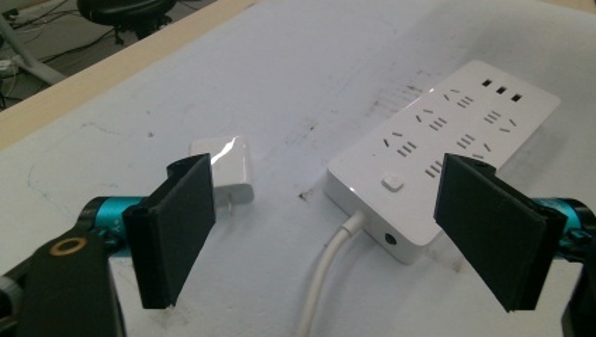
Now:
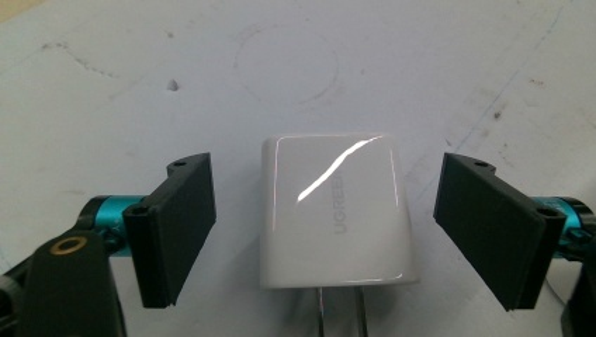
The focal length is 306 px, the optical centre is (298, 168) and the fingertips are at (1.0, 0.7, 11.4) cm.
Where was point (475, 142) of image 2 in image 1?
[300, 141]
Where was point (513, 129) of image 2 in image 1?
[319, 133]
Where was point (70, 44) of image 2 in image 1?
[97, 122]
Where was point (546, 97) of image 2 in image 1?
[337, 118]
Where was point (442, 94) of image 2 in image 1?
[285, 122]
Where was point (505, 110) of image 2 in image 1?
[316, 125]
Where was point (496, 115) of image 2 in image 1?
[311, 128]
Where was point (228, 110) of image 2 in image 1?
[178, 142]
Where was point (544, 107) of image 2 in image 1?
[336, 122]
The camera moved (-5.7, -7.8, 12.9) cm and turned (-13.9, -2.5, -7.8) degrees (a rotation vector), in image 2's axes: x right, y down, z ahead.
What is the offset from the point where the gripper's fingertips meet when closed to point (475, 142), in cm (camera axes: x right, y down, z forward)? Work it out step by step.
In image 1: (300, 141)
Lens distortion: small
Without the rotation = (300, 141) rotated by (13.9, 2.5, 7.8) degrees = (323, 65)
Parallax in x = 323 - 475 = -152 px
Pixels from centre = 323 - 298 = 25 px
Depth = (focal length × move right - pixels from centre × move ahead) / parallax = (306 × (-5.7) - 25 × 12.9) / (-152) = (-1744.2 - 322.5) / (-152) = -2066.7 / (-152) = 13.6 cm
Right of the camera = (x - centre x) × depth / focal length = (475 - 298) × 13.6 / 306 = 7.9 cm
Down from the camera = (y - centre y) × depth / focal length = (142 - 168) × 13.6 / 306 = -1.2 cm
Offset = (right, down, depth) - fingertips = (7.9, -1.2, 13.6) - (1.0, 0.7, 11.4) = (6.9, -1.9, 2.2) cm
Between the fingers? no
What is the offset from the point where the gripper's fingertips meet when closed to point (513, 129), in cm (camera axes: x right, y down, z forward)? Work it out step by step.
In image 1: (319, 133)
Lens distortion: small
Without the rotation = (319, 133) rotated by (13.9, 2.5, 7.8) degrees = (344, 58)
Parallax in x = 344 - 513 = -169 px
Pixels from centre = 344 - 298 = 46 px
Depth = (focal length × move right - pixels from centre × move ahead) / parallax = (306 × (-5.7) - 46 × 12.9) / (-169) = (-1744.2 - 593.4) / (-169) = -2337.6 / (-169) = 13.8 cm
Right of the camera = (x - centre x) × depth / focal length = (513 - 298) × 13.8 / 306 = 9.7 cm
Down from the camera = (y - centre y) × depth / focal length = (129 - 168) × 13.8 / 306 = -1.8 cm
Offset = (right, down, depth) - fingertips = (9.7, -1.8, 13.8) - (1.0, 0.7, 11.4) = (8.7, -2.5, 2.4) cm
Between the fingers? no
